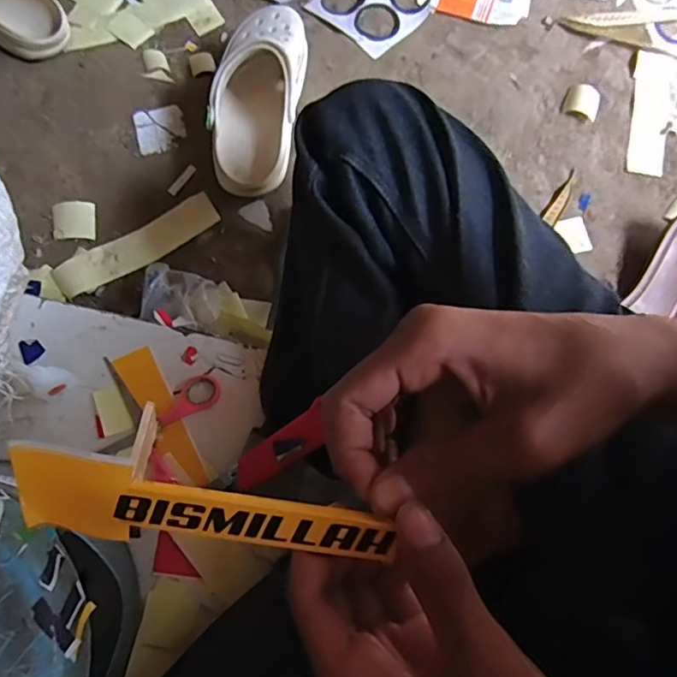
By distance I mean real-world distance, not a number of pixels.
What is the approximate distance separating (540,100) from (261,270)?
1.319 feet

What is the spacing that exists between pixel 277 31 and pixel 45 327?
438 mm

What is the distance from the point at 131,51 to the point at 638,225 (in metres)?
0.67

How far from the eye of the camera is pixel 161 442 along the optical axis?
47.0 cm

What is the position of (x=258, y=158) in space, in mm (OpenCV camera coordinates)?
(-95, -204, 651)

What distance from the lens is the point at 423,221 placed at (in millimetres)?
434

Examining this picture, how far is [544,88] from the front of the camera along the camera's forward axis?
739 mm

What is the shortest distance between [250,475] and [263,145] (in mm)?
397

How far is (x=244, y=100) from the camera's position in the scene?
2.249 feet

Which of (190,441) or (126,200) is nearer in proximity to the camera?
(190,441)

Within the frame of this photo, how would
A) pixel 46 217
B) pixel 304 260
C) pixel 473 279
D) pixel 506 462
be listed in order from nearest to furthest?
pixel 506 462 → pixel 473 279 → pixel 304 260 → pixel 46 217

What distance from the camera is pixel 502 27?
2.503 ft

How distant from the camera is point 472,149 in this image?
0.46 m

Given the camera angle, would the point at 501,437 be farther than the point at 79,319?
No

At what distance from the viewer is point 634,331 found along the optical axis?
23.3 cm

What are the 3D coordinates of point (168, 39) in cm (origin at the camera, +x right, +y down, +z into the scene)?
(-23.1, -39.6, 75.9)

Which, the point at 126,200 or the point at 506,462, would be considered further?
the point at 126,200

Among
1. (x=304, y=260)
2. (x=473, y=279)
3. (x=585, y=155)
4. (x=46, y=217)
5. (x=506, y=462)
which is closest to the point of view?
(x=506, y=462)

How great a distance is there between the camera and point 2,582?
287mm

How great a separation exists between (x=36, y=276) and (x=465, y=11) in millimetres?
620

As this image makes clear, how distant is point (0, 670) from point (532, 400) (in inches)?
12.47

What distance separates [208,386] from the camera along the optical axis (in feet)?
1.61

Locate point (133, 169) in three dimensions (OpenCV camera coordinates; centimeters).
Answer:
(-24.6, -20.1, 65.9)
